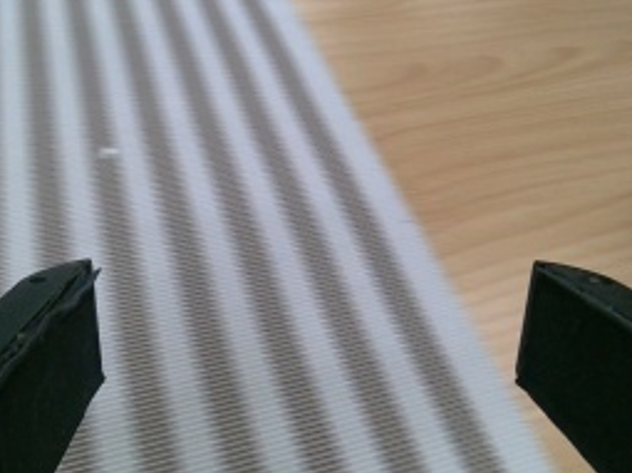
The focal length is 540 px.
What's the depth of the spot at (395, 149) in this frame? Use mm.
239 mm
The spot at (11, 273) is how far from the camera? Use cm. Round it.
17 cm
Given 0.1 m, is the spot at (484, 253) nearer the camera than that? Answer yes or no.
No
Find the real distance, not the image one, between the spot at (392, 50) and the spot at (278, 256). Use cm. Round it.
14 cm
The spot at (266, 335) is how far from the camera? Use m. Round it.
0.18 m
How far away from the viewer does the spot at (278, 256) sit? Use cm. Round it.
20 cm
